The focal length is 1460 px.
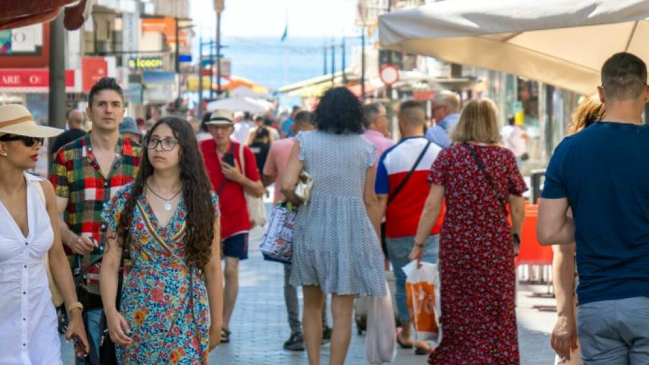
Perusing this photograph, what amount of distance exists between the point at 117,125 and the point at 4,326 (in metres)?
2.39

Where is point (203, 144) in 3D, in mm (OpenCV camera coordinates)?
(-1012, -322, 12231)

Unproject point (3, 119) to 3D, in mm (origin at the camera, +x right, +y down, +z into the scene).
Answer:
(-1400, -277, 6370)

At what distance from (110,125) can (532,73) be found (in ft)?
16.8

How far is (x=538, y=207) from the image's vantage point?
19.3 feet

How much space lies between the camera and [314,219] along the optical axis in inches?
367

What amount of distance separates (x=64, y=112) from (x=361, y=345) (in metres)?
4.42

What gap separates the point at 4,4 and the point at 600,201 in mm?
3208

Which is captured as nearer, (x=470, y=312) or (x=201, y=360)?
(x=201, y=360)

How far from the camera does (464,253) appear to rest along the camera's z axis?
8691mm

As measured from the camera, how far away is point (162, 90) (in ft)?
232

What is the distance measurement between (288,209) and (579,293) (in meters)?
3.89

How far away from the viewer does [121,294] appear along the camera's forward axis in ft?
21.5

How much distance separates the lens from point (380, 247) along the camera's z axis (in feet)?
31.1

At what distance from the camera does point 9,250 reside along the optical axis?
6064mm

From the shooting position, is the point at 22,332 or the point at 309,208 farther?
the point at 309,208

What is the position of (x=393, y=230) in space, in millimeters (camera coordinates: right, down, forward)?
(530, 367, 11222)

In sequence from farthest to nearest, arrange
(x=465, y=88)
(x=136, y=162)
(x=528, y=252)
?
(x=465, y=88) > (x=528, y=252) > (x=136, y=162)

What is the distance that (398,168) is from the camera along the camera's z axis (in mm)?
11056

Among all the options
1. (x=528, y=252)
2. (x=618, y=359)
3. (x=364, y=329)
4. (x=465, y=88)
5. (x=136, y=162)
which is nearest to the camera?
(x=618, y=359)

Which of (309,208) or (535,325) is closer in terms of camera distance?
(309,208)

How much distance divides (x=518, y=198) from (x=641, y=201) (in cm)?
325

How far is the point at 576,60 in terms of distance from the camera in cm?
1186
